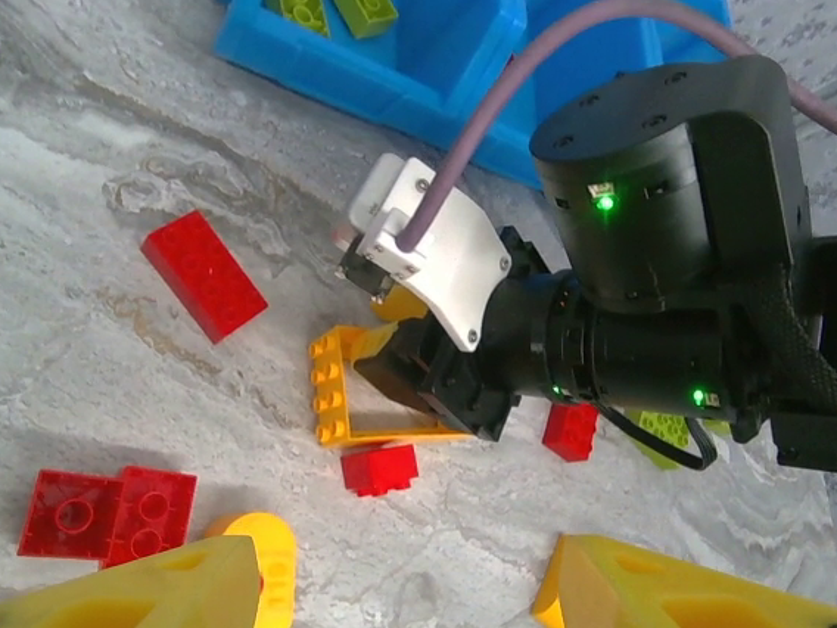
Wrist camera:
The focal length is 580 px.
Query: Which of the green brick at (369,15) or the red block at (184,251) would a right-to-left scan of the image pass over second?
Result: the red block
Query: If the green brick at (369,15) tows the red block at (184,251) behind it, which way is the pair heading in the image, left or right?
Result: right
